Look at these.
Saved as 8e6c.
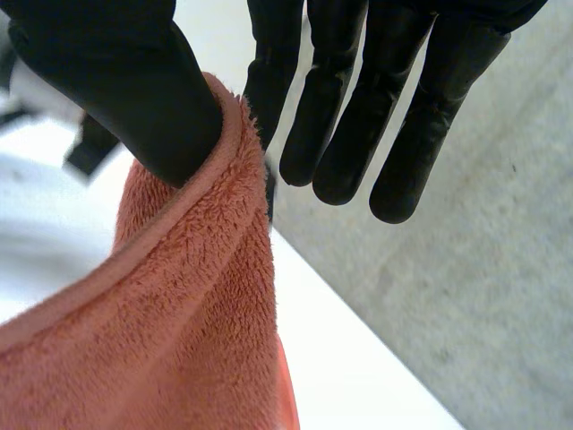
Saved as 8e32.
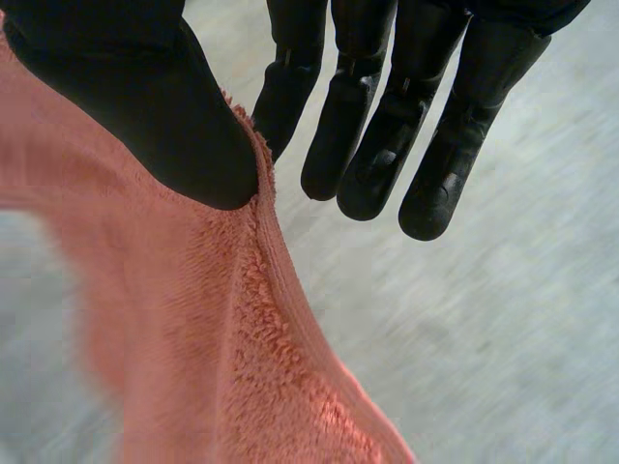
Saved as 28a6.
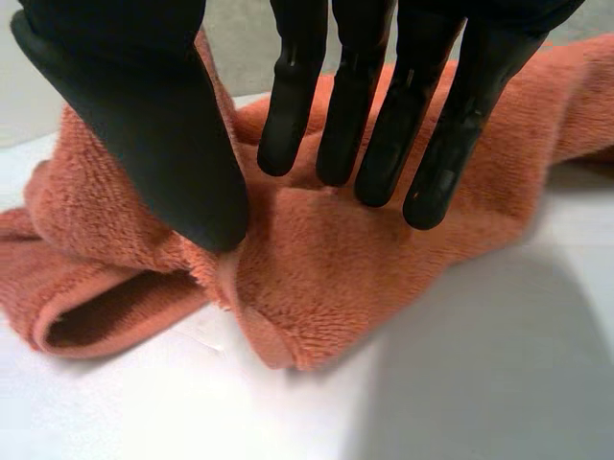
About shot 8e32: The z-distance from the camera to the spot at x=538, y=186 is 66.8 centimeters.
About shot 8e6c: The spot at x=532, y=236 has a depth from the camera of 61.9 centimeters.
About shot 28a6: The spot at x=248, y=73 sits 72.8 centimeters from the camera.
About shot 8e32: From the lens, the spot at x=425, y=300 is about 60.3 centimeters away.
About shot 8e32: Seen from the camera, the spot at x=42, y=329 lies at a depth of 60.6 centimeters.
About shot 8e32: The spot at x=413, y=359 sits 56.9 centimeters from the camera.
